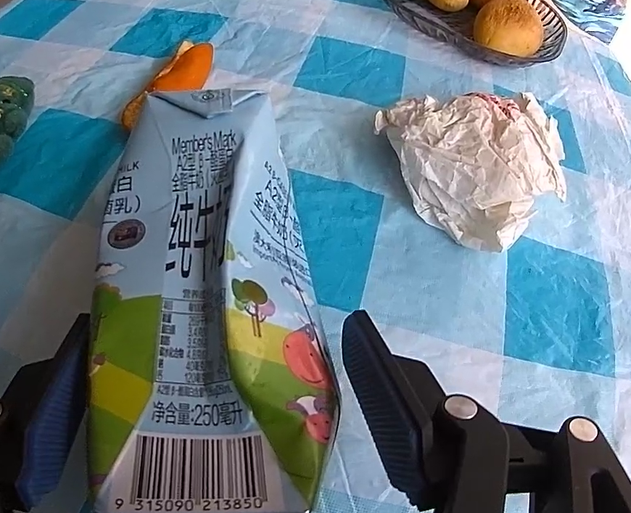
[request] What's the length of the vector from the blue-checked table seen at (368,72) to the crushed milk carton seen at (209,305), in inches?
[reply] 7.0
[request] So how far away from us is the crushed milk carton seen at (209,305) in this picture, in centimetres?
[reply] 10.0
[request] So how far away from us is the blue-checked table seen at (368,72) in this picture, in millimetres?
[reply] 228
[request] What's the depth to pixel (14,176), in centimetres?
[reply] 15.7
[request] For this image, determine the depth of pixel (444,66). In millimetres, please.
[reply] 244
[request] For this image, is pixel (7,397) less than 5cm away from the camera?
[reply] nope
